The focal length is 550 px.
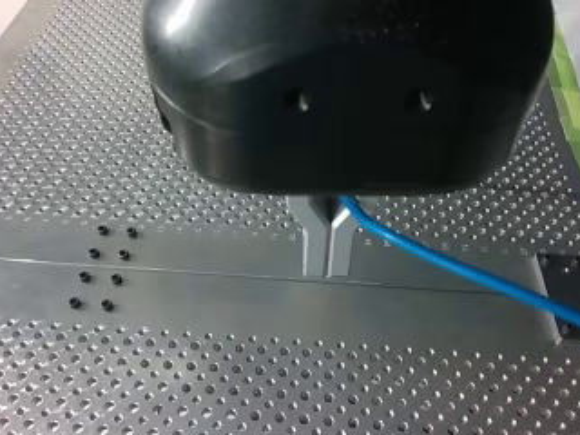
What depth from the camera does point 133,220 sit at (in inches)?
23.10

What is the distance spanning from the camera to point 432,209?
1.997 ft

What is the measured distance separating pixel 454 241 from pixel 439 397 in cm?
17.8

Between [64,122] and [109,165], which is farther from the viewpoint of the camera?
[64,122]

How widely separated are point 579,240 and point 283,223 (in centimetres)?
31.2

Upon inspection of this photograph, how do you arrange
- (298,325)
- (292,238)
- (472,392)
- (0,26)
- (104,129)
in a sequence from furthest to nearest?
1. (0,26)
2. (104,129)
3. (292,238)
4. (298,325)
5. (472,392)

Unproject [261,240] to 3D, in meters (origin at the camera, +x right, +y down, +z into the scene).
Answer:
(-0.029, 0.024, 0.572)

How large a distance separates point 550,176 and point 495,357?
264 mm

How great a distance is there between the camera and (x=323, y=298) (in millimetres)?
526

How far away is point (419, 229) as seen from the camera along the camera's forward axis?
1.927 ft

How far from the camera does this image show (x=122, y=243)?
564 mm

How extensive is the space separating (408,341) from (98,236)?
0.328 meters

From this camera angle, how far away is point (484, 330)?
505 millimetres

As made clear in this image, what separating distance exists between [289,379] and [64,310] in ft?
0.718

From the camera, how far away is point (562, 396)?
46.8 centimetres

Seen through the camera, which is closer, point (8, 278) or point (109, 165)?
point (8, 278)

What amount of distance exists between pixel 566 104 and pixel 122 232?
59.3 cm

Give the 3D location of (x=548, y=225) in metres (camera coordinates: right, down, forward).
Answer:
(0.278, 0.009, 0.596)

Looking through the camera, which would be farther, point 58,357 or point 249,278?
point 249,278

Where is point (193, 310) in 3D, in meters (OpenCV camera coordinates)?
(-0.091, 0.087, 0.512)

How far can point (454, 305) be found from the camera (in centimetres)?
52.4

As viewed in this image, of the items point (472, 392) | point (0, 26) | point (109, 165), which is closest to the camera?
point (472, 392)

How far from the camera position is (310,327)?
504 mm
